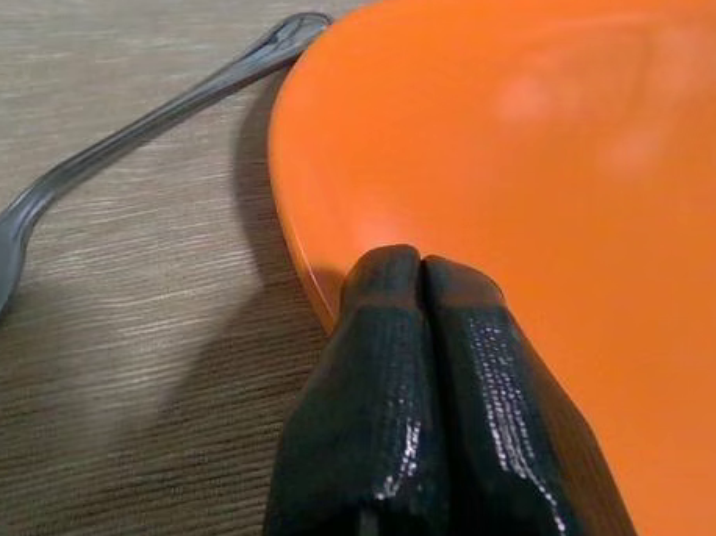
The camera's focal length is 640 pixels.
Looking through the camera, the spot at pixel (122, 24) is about 0.20 m away.
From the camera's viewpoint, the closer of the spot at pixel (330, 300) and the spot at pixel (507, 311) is the spot at pixel (507, 311).
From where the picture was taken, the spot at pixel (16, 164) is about 0.15 m away.
